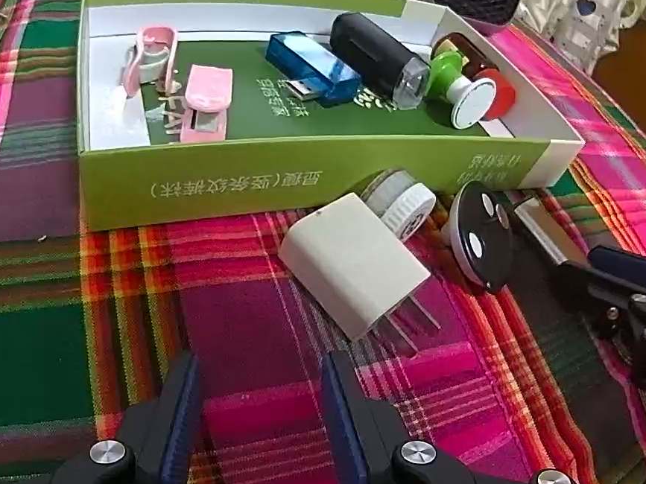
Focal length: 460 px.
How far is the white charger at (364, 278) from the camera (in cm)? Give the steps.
True size ≈ 3.3 cm
Endpoints: (326, 313), (403, 244)
Size in pixels = √((403 - 326)² + (313 - 244)²) = 103 px
Distance = focal length · true size / size in pixels = 460 · 3.3 / 103 = 14.7 cm
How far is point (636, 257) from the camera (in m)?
0.158
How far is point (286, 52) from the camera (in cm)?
22.0
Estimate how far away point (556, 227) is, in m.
0.189
